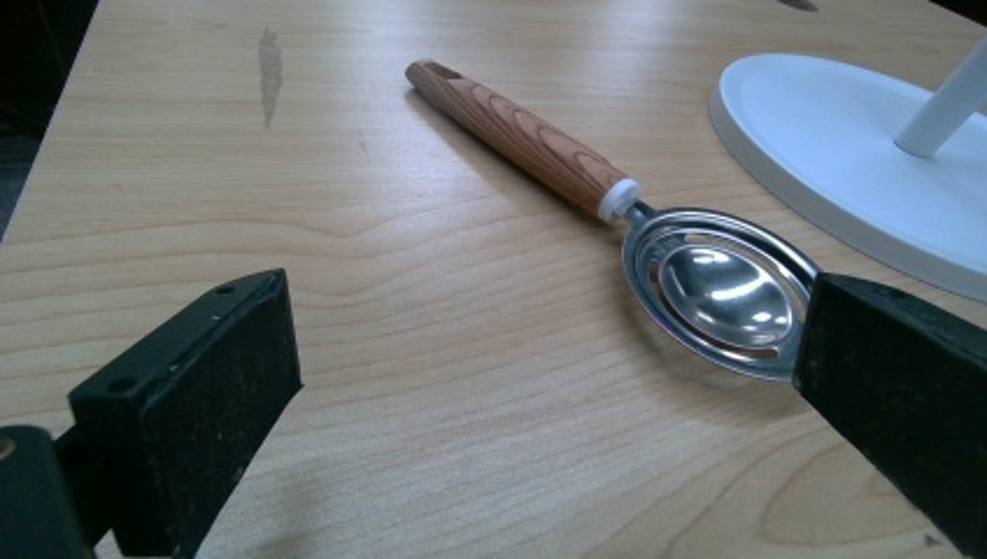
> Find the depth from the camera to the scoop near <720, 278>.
15.8 cm
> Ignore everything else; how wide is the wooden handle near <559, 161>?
1.9 cm
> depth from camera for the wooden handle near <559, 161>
18.3 cm
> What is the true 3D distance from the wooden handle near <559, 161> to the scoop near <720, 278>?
6.8 cm
